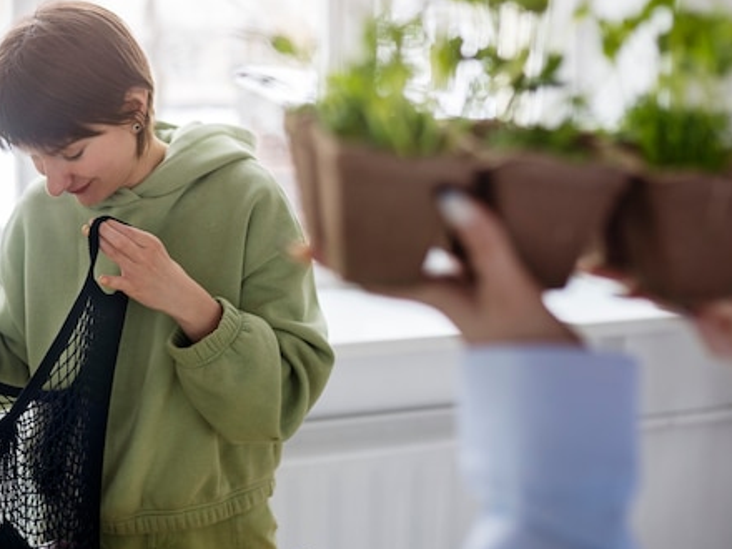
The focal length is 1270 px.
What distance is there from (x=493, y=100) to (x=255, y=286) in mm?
698

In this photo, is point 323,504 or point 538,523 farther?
point 323,504

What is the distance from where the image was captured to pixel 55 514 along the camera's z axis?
1305 mm

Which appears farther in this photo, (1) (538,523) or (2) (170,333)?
(2) (170,333)

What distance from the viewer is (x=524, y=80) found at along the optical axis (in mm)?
715

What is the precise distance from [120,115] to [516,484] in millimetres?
791

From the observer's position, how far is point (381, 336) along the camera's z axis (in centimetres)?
191

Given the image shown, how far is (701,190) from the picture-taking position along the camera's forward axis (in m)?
0.64

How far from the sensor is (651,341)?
2.18 metres

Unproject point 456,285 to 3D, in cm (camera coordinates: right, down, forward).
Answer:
(5, 1, 68)

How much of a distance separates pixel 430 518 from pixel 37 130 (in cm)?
103

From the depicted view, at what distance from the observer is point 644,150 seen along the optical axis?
0.66 m

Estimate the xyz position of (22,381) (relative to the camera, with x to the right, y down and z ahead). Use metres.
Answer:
(-0.41, 0.13, 1.50)

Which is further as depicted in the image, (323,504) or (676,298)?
(323,504)

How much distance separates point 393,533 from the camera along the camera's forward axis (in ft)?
6.59

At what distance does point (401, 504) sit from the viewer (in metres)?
2.01

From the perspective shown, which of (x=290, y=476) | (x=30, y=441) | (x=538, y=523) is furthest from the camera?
(x=290, y=476)

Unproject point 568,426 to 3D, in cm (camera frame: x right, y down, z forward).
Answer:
(10, 8, 64)

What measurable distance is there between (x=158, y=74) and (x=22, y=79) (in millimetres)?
818

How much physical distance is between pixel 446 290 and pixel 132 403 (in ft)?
2.59

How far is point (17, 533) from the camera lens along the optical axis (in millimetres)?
1300

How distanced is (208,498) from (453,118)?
0.80 meters

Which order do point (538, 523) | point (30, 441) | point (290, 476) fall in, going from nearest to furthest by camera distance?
point (538, 523), point (30, 441), point (290, 476)
